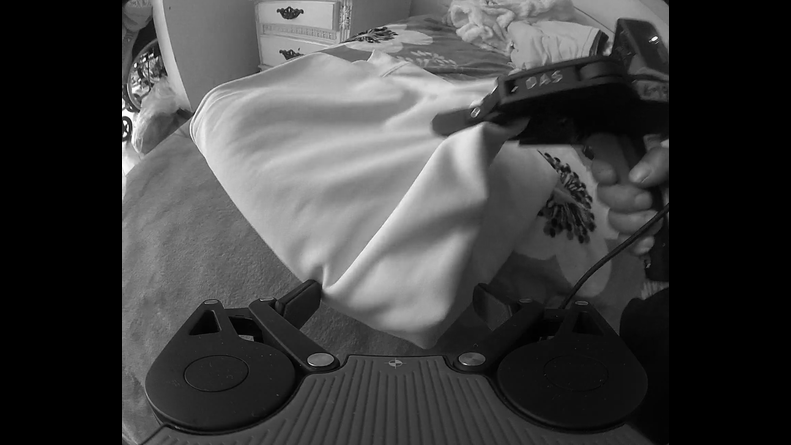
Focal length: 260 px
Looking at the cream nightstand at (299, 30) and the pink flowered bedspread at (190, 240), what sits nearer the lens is the pink flowered bedspread.
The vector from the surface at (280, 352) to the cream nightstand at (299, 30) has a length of 39.9 inches.
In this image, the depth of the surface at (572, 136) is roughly 6.3 inches.
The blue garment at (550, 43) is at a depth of 13.5 inches.
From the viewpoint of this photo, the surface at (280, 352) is 2.4 inches away.
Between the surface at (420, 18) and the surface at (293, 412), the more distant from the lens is the surface at (420, 18).
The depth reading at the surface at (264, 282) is 6.6 inches.
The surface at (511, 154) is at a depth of 10.0 inches.
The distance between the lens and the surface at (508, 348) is 2.6 inches.
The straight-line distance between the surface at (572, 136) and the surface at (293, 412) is 9.1 inches.
